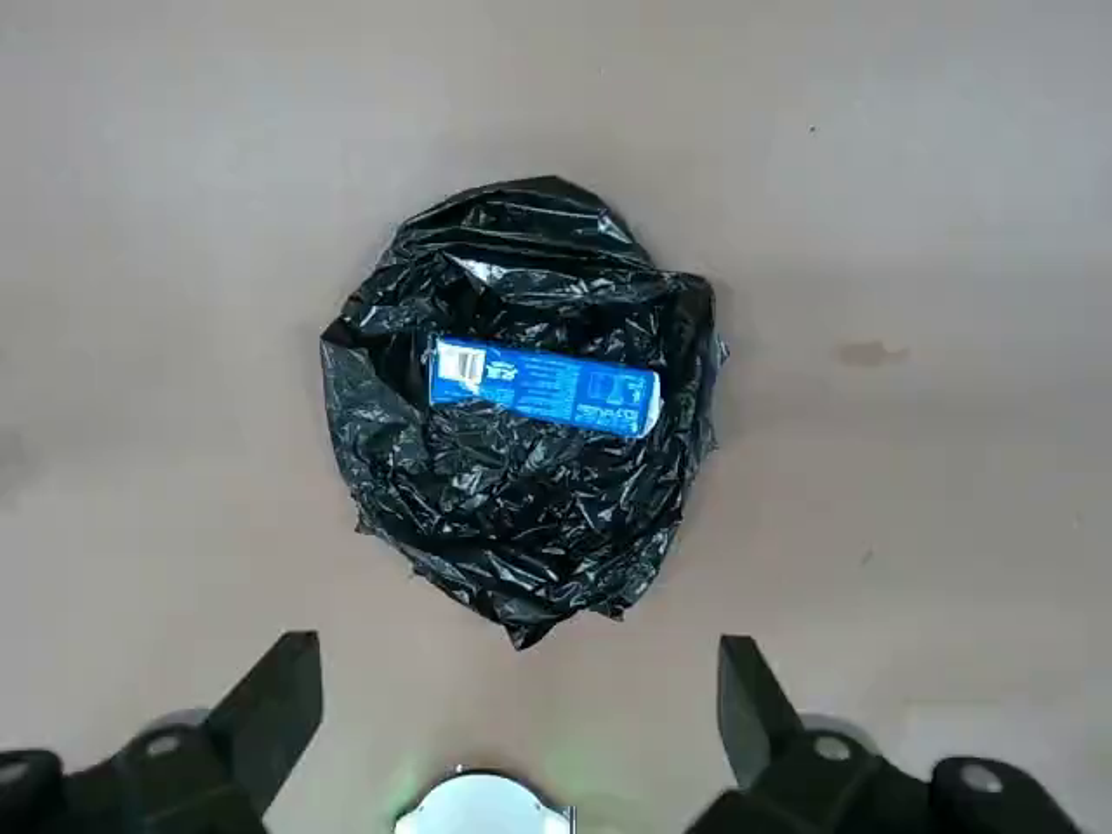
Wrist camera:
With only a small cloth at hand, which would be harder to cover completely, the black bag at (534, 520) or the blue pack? The black bag
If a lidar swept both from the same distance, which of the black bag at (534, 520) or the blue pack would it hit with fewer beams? The blue pack
